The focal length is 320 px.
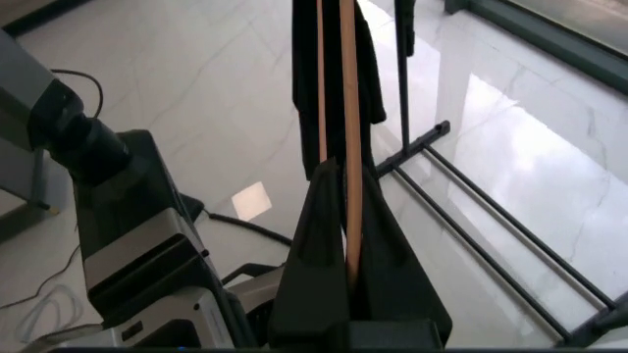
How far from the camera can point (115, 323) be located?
0.40m

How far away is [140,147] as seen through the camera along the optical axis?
0.53 metres

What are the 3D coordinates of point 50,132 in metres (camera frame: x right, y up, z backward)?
(-0.332, 0.054, -0.401)

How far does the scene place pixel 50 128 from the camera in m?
0.40

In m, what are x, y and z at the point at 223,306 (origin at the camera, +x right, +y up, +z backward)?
(-0.110, -0.164, -0.396)

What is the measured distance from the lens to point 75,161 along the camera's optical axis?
45.6cm

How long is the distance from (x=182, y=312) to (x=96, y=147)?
0.28m

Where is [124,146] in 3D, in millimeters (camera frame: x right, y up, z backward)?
(-304, 46, -513)

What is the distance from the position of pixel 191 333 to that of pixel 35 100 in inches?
13.17

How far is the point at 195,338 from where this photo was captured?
36.0 cm

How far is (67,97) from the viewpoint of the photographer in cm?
41.8

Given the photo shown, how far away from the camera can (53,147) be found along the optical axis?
42.5 cm

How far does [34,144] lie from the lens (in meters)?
0.40

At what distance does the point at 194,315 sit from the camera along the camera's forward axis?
0.37 metres
